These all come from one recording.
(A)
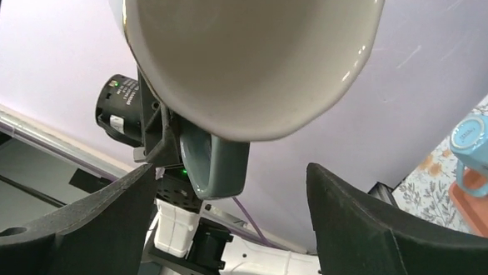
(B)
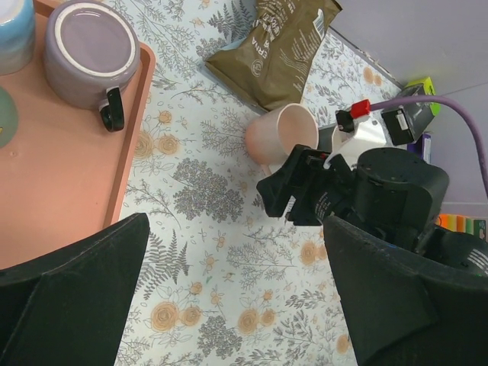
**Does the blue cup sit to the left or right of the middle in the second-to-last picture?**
Right

